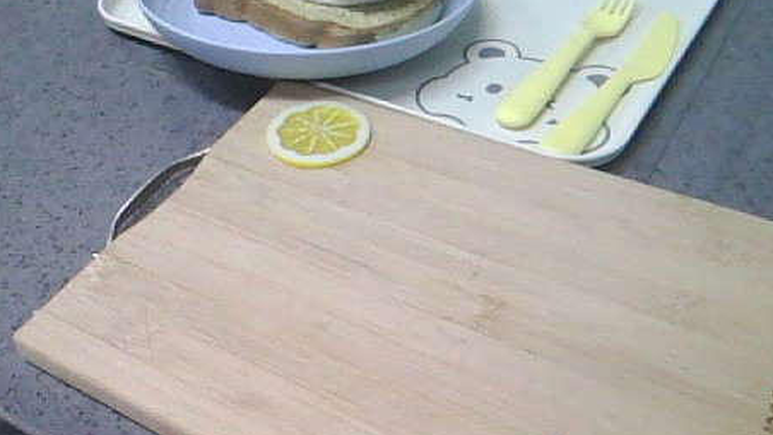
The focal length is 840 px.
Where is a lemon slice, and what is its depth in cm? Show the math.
Position in the image: (315, 134)
Endpoints: (267, 134), (370, 134)
Size in the image = 370 - 267 = 103 px
True size ~ 5.8 cm
Distance = focal length * true size / size in the image = 840 * 5.8 / 103 = 47.3 cm
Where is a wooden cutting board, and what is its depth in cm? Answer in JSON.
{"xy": [373, 334], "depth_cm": 38.1}
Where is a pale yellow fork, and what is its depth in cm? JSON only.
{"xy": [607, 17], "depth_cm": 54.3}
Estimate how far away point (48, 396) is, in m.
0.392
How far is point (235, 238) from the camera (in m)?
0.429
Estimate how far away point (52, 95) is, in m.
0.558
